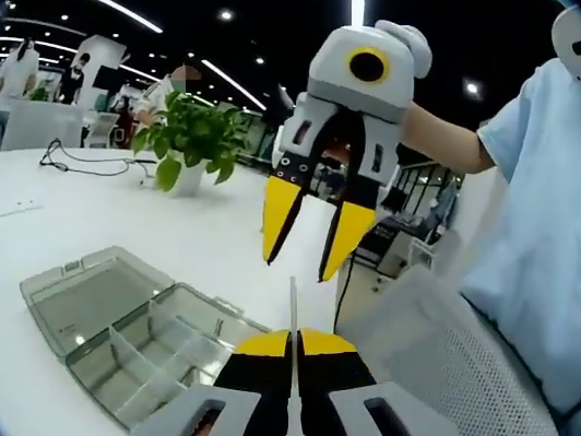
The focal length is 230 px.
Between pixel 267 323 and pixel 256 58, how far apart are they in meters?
4.956

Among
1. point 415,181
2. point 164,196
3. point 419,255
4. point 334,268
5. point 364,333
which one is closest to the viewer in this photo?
point 334,268

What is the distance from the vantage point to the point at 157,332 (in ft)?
0.614

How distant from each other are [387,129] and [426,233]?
297.8 centimetres

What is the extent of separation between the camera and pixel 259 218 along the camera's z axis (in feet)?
2.423

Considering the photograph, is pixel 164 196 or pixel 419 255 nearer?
pixel 164 196

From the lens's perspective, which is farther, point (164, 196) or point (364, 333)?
point (164, 196)

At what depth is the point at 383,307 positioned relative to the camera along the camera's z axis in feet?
0.934

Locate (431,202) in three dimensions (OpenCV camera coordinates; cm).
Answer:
(182.9, -21.6, 258.6)

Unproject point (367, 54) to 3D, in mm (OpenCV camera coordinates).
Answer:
(47, -103, 111)

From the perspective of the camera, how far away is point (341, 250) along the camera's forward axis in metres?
0.123

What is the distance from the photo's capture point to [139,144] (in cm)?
50.0

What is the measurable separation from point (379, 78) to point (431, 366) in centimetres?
26.2

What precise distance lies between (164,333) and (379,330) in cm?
26.4

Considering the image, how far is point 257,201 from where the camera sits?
947 millimetres

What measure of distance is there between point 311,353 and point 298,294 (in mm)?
315

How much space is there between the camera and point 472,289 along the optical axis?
7.11 inches

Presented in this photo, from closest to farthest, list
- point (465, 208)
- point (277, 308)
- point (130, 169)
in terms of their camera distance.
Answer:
point (277, 308) < point (130, 169) < point (465, 208)

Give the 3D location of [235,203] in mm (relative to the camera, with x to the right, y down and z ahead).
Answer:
(-192, -50, 790)

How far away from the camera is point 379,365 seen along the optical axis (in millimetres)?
227

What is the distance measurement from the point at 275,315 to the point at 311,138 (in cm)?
25.0

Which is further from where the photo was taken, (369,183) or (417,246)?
(417,246)

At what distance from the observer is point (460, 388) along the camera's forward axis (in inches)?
4.63
